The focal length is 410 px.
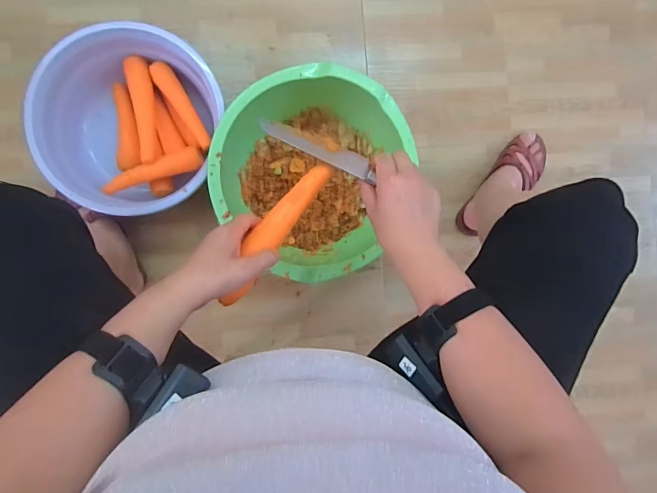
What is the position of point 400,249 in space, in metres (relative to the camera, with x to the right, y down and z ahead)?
(0.073, 0.003, 0.414)

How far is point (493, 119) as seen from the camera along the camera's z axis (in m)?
0.833

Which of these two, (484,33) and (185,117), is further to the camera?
(484,33)

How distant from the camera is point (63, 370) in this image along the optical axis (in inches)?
12.16

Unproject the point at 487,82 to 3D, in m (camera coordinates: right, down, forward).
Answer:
(0.319, -0.329, 0.830)

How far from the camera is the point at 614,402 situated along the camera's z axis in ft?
2.820

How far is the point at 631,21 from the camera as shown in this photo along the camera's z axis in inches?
34.46

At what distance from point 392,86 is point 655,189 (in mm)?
605

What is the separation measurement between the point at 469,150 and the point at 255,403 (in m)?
0.715

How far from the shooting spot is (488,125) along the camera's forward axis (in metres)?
0.831

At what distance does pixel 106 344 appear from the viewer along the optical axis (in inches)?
12.50

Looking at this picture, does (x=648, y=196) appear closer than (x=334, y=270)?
No

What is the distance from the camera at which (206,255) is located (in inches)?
15.02

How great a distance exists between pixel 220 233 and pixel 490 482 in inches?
11.81

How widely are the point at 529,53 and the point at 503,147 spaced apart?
20.2 centimetres

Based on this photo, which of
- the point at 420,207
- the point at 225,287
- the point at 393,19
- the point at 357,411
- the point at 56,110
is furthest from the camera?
the point at 393,19

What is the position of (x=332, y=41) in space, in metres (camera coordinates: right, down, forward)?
(0.006, -0.399, 0.795)

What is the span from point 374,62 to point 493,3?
0.273 m

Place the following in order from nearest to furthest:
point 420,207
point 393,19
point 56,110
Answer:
point 420,207 < point 56,110 < point 393,19

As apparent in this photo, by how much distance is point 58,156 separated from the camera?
26.03 inches

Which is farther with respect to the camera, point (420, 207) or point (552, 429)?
point (420, 207)

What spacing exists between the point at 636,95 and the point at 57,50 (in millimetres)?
1094

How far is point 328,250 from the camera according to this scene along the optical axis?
755 millimetres
